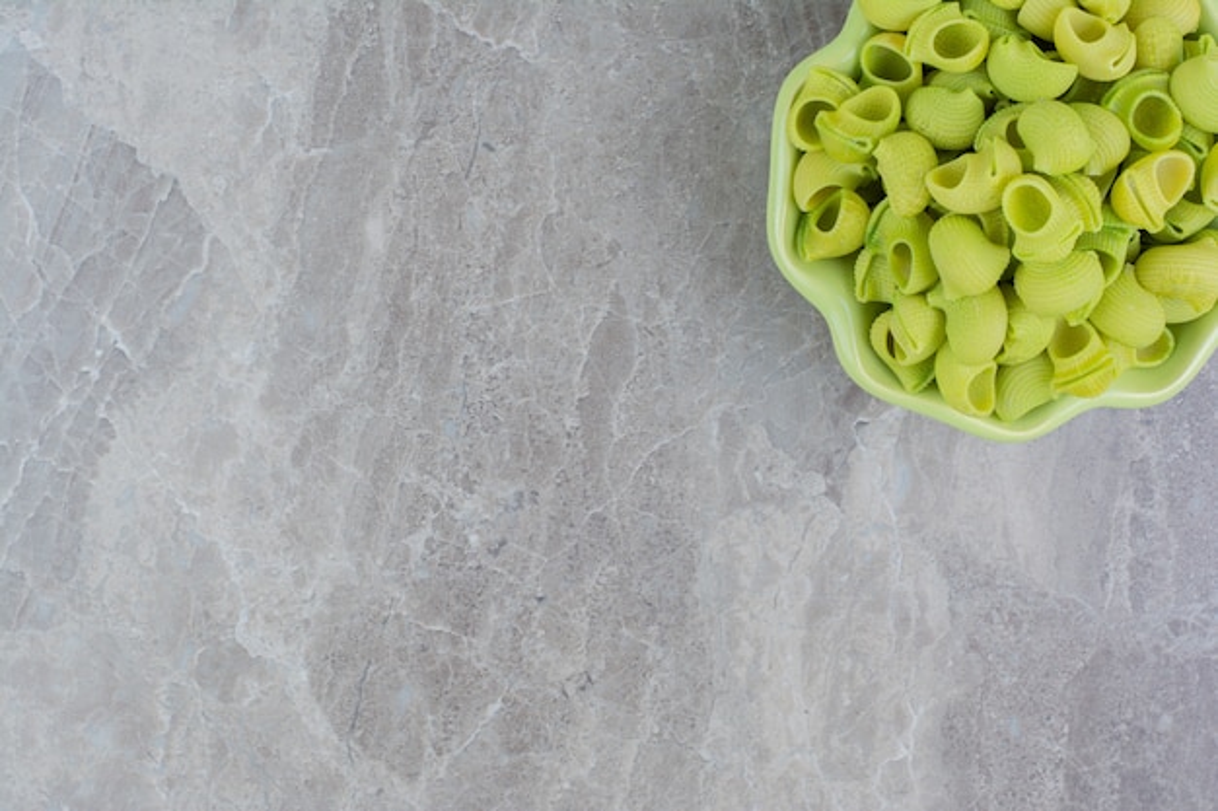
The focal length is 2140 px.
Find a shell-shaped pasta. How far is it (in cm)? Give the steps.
Pixel: (1028, 70)
Endpoints: (987, 57), (1069, 86)
Size in the image = sqrt((1069 - 987)^2 + (86 - 57)^2) = 87 px
Physical size ≈ 2.6 cm
Depth = focal length * physical size / size in the image = 2140 * 2.6 / 87 = 64.0 cm
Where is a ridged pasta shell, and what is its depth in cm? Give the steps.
Pixel: (1061, 286)
Endpoints: (1016, 290), (1102, 282)
Size in the image = sqrt((1102 - 1016)^2 + (290 - 282)^2) = 86 px
Physical size ≈ 2.6 cm
Depth = focal length * physical size / size in the image = 2140 * 2.6 / 86 = 64.7 cm
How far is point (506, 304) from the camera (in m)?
0.76
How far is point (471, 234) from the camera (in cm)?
75.6
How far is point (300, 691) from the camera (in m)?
0.76
